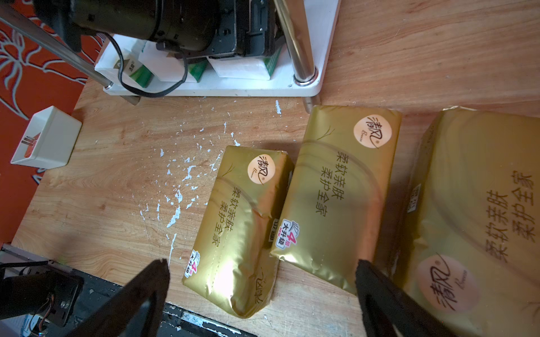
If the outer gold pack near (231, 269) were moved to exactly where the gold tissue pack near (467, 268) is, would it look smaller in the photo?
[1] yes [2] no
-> 2
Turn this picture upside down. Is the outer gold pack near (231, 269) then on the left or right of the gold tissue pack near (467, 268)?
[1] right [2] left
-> 1
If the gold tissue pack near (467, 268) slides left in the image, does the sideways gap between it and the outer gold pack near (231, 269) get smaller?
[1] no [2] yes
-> 2
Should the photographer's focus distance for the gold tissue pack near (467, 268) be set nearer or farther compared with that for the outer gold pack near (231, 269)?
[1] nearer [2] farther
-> 1
